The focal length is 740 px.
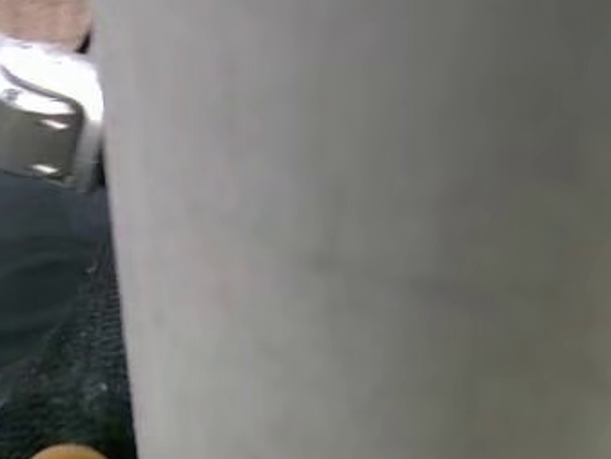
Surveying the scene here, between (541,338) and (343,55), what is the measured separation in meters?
0.03

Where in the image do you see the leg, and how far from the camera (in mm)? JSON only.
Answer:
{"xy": [446, 131], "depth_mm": 47}

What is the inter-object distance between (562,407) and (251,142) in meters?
0.03

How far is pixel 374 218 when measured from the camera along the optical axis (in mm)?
51

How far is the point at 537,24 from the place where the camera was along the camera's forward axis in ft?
0.14

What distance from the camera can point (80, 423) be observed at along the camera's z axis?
0.220 ft

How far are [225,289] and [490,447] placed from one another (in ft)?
0.08

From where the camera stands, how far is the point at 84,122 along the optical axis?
289 mm

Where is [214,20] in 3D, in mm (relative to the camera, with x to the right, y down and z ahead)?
(-6, -14, 48)

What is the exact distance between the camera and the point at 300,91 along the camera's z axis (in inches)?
1.88

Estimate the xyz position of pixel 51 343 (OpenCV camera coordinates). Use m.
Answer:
(-0.025, 0.011, 0.072)

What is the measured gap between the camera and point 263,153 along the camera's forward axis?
51 mm

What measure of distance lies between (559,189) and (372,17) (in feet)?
0.06

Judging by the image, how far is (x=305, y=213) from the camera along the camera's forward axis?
0.05m

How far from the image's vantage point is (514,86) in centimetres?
4.5
